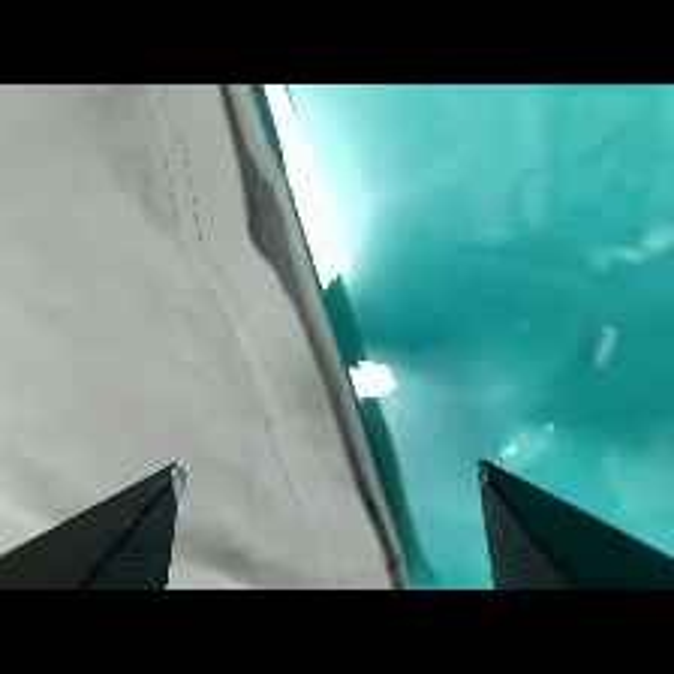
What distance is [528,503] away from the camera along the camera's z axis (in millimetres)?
145

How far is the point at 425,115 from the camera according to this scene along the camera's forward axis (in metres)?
0.153

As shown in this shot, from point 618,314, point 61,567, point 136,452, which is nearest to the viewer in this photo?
point 61,567

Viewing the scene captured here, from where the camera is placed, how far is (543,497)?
0.483ft

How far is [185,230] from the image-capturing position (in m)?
0.184

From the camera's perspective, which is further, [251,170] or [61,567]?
[251,170]

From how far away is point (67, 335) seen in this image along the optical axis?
212 mm

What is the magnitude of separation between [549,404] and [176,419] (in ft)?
0.353

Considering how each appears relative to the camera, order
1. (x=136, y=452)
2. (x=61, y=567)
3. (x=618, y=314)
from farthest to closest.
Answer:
(x=136, y=452)
(x=618, y=314)
(x=61, y=567)

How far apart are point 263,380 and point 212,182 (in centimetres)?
5.6

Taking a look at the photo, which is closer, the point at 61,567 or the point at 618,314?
the point at 61,567

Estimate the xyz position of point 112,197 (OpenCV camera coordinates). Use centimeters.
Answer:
(-4.9, -4.8, 18.7)

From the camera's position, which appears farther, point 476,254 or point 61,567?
point 476,254

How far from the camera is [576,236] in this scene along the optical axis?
154 millimetres

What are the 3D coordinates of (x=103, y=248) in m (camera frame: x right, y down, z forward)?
(-0.053, -0.035, 0.194)

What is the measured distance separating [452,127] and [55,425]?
15.5cm

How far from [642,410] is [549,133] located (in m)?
0.069

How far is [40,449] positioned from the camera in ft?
0.777

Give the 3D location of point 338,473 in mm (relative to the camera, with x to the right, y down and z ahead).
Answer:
(13, 29, 201)

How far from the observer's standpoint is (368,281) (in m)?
0.174

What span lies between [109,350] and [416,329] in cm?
9.3

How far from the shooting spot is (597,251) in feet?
0.505

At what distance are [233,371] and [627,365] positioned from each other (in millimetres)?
102
